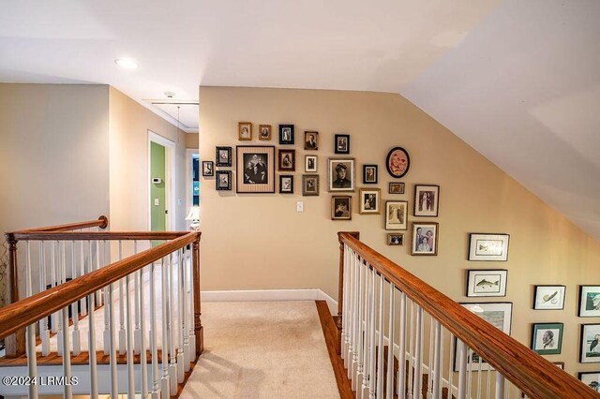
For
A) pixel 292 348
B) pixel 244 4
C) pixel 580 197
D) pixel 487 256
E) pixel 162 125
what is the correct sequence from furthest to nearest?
pixel 162 125 > pixel 487 256 > pixel 580 197 > pixel 292 348 > pixel 244 4

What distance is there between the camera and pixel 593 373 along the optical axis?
11.3 ft

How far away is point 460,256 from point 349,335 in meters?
2.10

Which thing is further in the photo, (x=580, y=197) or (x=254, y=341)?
(x=580, y=197)

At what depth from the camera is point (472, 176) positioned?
3195mm

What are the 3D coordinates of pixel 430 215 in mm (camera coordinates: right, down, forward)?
(1559, 196, 3170)

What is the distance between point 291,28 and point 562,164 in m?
2.72

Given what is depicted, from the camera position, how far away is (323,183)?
3.09 m

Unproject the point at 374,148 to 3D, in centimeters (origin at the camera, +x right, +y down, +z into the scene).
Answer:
(87, -60, 310)

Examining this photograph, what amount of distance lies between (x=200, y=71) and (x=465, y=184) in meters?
3.21

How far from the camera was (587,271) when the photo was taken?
335cm

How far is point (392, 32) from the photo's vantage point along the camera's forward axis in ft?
6.41

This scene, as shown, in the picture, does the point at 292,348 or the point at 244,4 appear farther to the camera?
the point at 292,348

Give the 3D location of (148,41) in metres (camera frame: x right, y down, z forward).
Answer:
(-1.21, -1.26, 2.13)

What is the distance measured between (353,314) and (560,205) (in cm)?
307

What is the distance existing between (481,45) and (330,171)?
5.54 feet

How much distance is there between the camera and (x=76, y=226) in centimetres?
261

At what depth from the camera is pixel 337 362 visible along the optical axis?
196cm

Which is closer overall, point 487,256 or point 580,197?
point 580,197

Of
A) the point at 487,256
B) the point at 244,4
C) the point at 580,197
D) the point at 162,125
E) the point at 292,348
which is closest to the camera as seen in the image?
the point at 244,4

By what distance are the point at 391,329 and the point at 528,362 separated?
727mm

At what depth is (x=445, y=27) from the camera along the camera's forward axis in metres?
1.89

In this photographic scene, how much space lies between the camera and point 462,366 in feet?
2.65
